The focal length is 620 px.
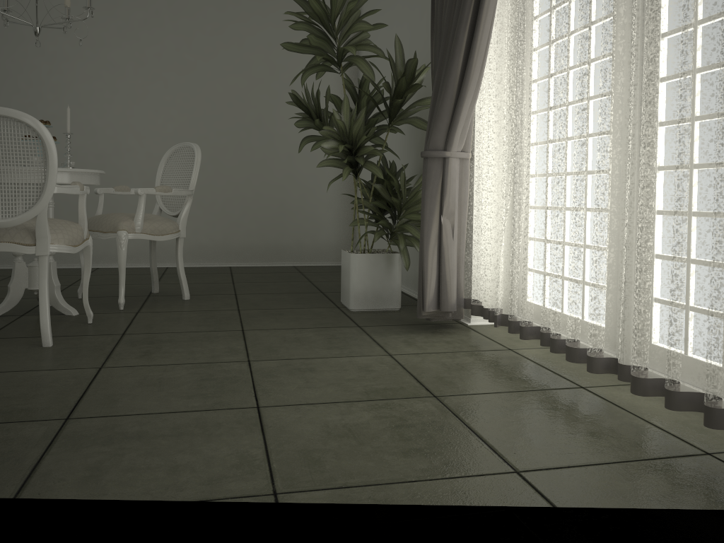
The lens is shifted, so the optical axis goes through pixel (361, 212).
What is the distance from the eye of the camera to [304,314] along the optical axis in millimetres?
3696

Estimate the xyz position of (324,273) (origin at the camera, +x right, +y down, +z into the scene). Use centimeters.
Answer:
(-34, 55, 568)

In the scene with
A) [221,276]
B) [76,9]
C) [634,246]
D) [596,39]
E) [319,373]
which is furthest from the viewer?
[76,9]

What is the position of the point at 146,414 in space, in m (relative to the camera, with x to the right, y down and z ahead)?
(-0.68, 0.64, 1.98)

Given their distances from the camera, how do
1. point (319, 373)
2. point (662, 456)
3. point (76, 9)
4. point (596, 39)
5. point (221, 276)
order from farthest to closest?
point (76, 9) → point (221, 276) → point (319, 373) → point (596, 39) → point (662, 456)

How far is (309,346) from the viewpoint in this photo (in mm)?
2901

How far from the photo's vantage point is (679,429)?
1.92 meters

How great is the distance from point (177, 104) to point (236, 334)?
3.46 metres

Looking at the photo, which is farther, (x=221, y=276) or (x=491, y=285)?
(x=221, y=276)

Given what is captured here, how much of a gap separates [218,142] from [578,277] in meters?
4.45

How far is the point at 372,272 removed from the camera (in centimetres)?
383

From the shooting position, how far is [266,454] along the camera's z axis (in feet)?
5.52

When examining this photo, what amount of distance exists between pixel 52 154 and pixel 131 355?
952mm

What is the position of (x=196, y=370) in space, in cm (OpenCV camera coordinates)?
(-66, 63, 249)

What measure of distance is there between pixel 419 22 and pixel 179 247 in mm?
2275

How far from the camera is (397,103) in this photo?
3.55 metres

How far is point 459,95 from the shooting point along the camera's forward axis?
3020 mm

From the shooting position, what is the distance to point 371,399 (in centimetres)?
216

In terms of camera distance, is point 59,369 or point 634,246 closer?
point 634,246

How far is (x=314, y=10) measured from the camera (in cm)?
359

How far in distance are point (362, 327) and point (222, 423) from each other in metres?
1.51

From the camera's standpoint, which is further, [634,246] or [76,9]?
[76,9]

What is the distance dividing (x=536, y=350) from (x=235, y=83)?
4.23 metres
